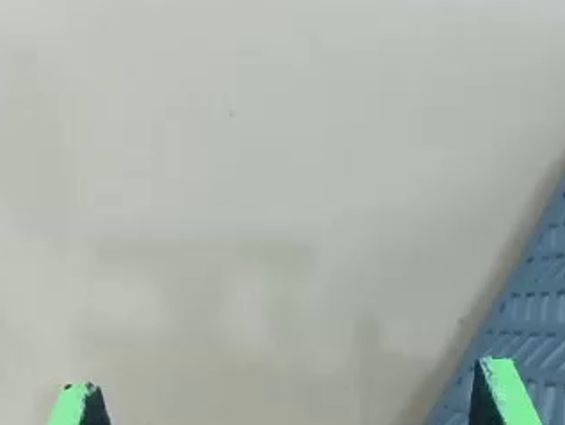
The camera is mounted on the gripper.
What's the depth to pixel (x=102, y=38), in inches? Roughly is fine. Roughly 10 inches.
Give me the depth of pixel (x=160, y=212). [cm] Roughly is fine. Roughly 25 centimeters from the viewpoint.
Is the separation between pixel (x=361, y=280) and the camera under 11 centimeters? Nope
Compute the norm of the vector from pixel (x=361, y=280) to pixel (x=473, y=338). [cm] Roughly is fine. The distance is about 5 centimeters.
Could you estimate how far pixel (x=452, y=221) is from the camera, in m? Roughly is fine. Maybe 0.26 meters.
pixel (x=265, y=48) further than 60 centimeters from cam Nope
